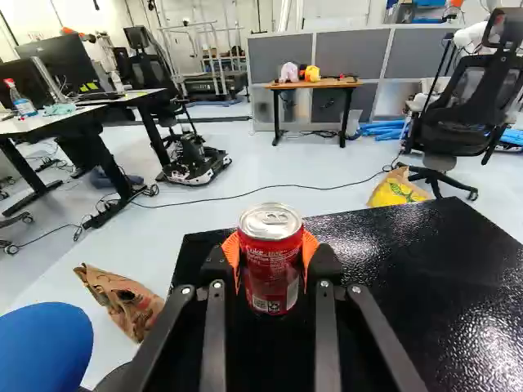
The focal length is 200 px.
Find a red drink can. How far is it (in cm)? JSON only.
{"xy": [272, 265], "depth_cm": 16.5}
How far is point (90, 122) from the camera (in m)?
1.266
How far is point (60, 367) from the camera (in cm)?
35.0
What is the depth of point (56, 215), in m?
1.710
